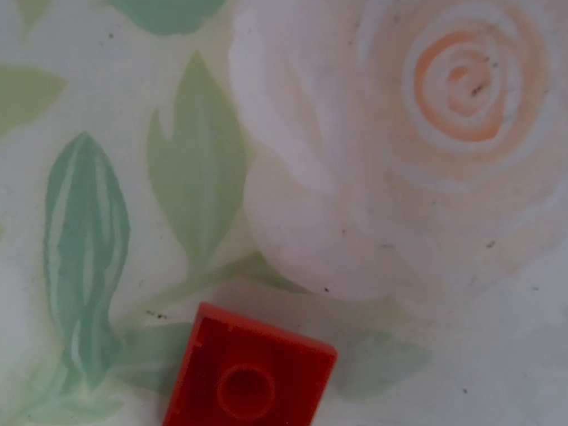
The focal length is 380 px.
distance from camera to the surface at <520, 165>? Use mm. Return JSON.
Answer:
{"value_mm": 102}
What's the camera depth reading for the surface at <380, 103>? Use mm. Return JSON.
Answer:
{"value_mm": 97}
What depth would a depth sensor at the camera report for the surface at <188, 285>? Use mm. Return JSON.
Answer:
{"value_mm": 98}
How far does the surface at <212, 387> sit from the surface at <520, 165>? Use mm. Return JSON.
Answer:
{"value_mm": 91}
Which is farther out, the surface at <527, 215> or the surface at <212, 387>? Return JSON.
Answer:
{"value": "surface at <527, 215>"}
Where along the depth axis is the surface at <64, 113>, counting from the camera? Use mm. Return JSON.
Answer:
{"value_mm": 91}
